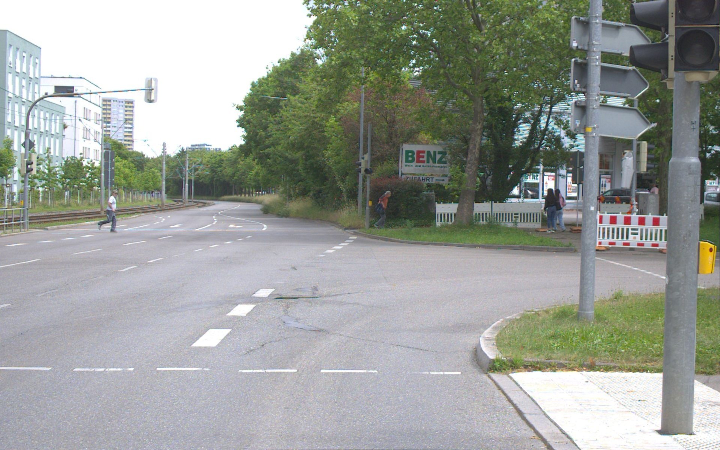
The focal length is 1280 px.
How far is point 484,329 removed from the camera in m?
14.6

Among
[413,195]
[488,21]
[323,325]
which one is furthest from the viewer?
[413,195]

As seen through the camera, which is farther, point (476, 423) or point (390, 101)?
point (390, 101)

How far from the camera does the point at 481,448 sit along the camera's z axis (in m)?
7.90

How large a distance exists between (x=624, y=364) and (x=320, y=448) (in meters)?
4.08

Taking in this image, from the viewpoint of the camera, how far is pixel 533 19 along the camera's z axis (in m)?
40.3

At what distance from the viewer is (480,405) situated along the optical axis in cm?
955

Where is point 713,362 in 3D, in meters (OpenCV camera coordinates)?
(3.11, 1.24, 11.25)

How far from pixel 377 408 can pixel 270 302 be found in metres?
8.51

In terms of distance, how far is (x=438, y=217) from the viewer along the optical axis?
176 ft

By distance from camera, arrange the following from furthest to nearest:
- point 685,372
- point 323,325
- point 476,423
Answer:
point 323,325 > point 685,372 > point 476,423

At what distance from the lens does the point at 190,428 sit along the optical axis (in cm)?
856

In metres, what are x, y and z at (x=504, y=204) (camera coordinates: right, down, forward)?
(5.63, -0.59, 49.22)

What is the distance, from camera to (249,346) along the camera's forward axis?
12895 mm

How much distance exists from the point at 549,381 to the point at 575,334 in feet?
6.85

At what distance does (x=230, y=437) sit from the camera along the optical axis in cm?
830

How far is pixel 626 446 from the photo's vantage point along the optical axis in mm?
7745

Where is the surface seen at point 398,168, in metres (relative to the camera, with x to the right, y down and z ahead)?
(1.77, -2.21, 55.63)

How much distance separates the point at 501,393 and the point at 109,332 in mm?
5353

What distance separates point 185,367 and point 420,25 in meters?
32.8

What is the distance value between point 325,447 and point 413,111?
51.3 meters

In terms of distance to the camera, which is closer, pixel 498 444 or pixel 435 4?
pixel 498 444

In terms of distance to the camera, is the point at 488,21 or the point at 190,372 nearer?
the point at 190,372
